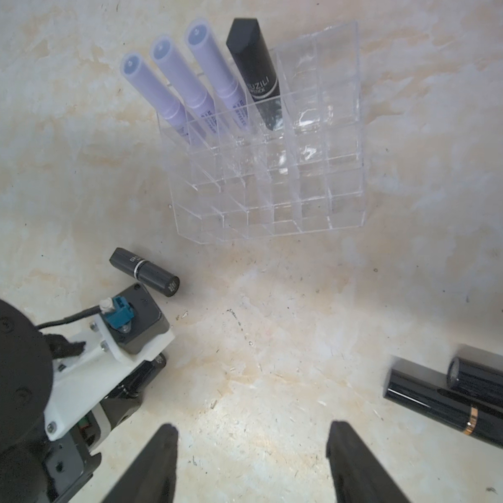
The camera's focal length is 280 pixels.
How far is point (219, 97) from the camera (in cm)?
20.1
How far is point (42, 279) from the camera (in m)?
0.334
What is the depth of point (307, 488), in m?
0.211
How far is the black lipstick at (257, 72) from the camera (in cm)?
17.0
